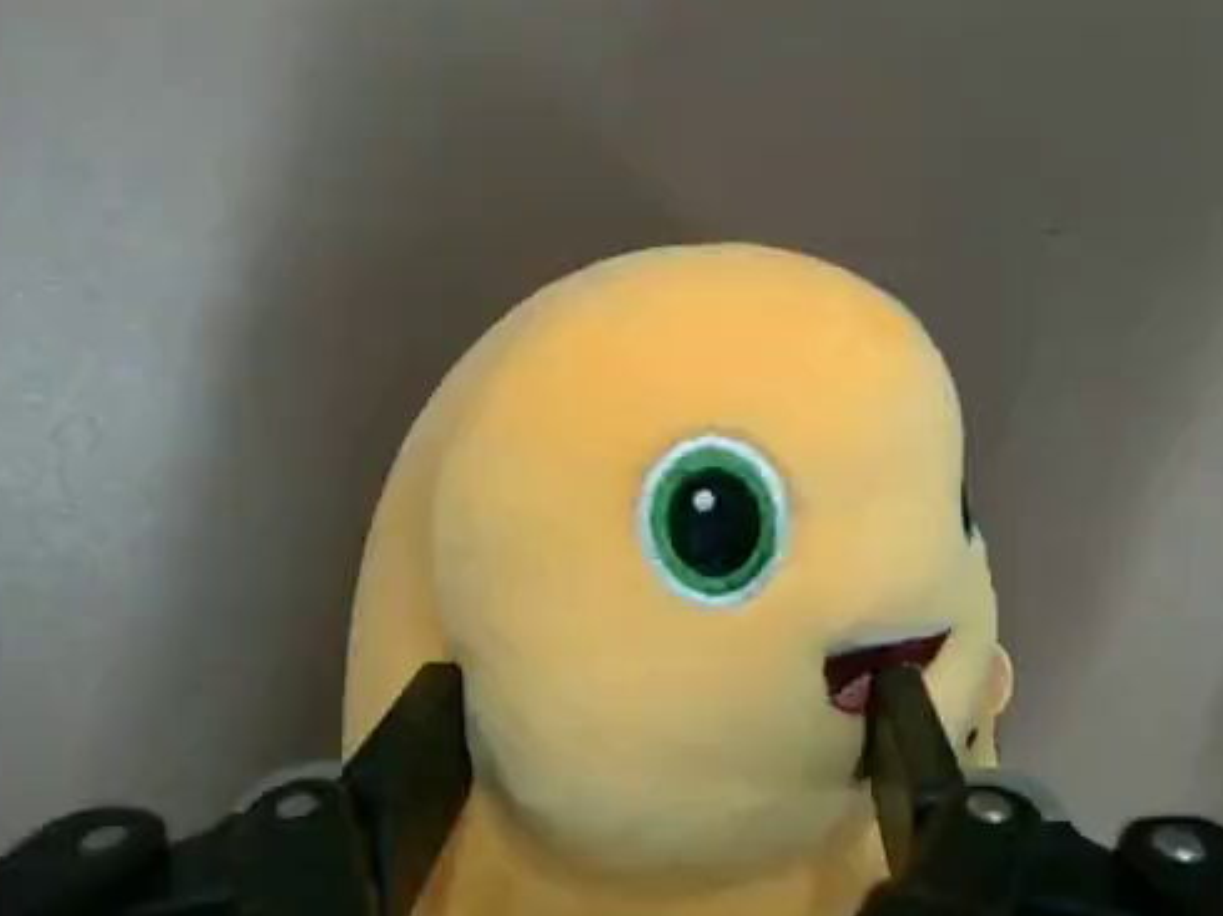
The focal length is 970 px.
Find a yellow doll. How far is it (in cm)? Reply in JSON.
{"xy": [675, 512], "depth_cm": 13.6}
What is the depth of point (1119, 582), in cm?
27.6
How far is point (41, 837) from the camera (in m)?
0.097
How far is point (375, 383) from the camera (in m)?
0.221
